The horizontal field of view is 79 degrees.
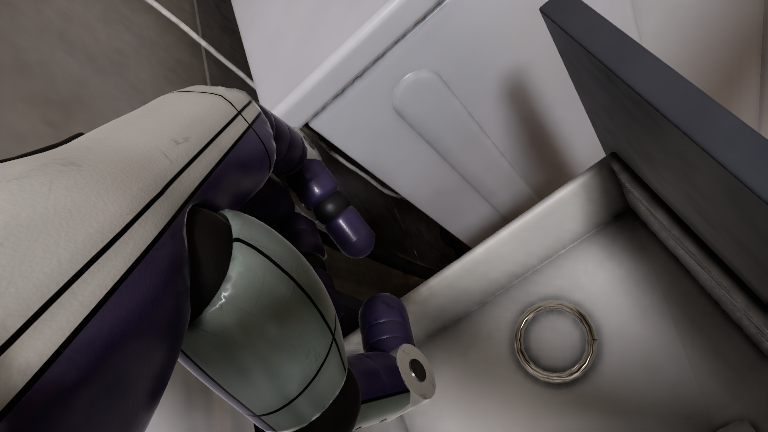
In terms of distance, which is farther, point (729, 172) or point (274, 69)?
point (274, 69)

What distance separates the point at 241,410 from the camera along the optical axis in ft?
0.306

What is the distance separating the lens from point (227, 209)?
0.091 m

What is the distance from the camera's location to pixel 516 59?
0.413 metres

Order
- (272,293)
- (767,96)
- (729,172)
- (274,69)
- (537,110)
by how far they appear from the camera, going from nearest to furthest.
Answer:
(272,293)
(729,172)
(274,69)
(537,110)
(767,96)

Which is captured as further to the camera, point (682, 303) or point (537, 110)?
point (537, 110)

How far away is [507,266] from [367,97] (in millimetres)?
187

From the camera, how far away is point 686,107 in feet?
0.632

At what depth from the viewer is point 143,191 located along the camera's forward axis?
7.1 centimetres

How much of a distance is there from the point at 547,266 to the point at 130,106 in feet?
1.265

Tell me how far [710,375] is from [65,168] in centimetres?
39.2

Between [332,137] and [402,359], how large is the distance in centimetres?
30.3

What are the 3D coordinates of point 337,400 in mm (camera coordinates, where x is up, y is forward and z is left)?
(-40, 101, 10)

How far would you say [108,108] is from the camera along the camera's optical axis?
36.7 centimetres

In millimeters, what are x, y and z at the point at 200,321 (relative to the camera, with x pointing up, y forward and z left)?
(-18, 78, 31)

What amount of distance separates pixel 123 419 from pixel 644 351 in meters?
0.378

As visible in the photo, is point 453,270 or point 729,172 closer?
point 729,172

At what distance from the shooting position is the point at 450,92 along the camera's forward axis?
41.3cm

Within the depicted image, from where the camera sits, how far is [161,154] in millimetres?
81

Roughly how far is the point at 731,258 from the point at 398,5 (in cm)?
26.6

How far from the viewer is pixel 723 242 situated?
0.249m

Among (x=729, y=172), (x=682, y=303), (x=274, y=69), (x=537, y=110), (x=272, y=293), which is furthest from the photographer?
(x=537, y=110)

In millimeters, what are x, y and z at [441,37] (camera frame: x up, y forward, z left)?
(142, 372, -46)
